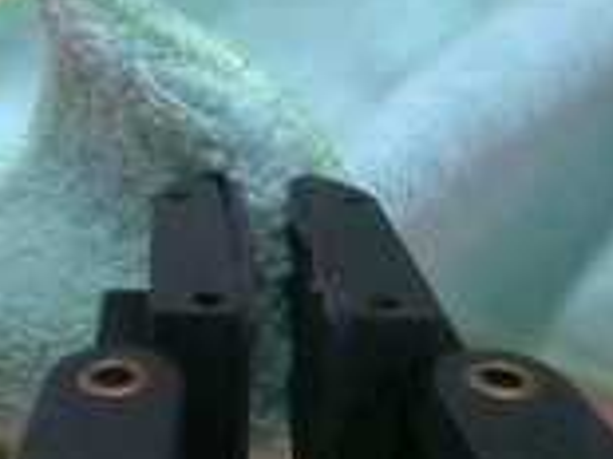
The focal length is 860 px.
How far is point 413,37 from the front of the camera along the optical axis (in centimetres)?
28.3

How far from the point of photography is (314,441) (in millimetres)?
88

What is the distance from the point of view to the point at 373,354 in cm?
7.9

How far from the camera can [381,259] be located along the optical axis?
0.289ft

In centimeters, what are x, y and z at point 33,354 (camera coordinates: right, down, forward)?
(-4.5, 2.1, 13.8)

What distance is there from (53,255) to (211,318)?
67 mm

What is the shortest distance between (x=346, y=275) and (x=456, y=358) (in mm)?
13

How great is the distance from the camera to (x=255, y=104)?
0.346ft

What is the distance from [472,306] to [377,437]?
4.59 inches

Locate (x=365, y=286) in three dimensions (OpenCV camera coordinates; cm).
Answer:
(0.5, 0.6, 8.3)

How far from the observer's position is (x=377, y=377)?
0.080 meters

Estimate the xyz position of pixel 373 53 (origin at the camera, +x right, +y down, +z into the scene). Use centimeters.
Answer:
(2.0, -5.6, 28.1)

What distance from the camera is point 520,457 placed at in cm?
6.6

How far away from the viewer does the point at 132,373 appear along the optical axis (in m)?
0.072

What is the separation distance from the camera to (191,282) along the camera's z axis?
0.081 meters
